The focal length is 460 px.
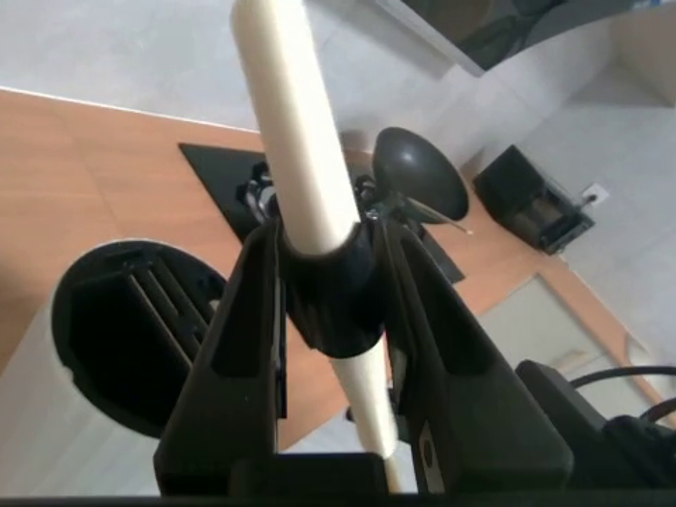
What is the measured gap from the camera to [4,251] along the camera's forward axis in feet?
1.526

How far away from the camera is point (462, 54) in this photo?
1009mm

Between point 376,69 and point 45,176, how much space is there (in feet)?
2.667

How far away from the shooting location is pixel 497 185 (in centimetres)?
177.3

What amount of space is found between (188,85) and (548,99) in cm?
155.4

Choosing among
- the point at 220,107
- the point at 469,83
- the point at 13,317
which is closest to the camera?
the point at 13,317

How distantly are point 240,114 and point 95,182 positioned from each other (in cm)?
42.2

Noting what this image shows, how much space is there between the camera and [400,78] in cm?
121.4

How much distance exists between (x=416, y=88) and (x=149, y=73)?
2.595ft

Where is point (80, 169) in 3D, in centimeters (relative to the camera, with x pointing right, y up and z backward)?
(-36.2, 11.8, -61.3)

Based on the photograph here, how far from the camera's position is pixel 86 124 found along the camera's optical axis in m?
0.677

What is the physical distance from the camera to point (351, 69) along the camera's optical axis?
1.072m

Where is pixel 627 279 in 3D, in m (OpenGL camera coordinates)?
(0.941, -0.086, -1.576)

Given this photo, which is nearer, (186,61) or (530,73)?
(186,61)

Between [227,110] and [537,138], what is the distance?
1.518m

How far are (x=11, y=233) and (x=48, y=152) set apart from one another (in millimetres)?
161

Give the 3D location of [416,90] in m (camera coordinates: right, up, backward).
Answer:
(0.215, 0.456, -1.314)

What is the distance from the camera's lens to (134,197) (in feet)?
2.130

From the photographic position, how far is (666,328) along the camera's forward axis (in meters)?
1.487

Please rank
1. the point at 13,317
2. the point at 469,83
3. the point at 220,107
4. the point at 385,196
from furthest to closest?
the point at 469,83, the point at 385,196, the point at 220,107, the point at 13,317

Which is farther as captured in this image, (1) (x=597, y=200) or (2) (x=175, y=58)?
(1) (x=597, y=200)

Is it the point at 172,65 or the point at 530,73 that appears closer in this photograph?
the point at 172,65

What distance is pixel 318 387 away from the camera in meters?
0.662
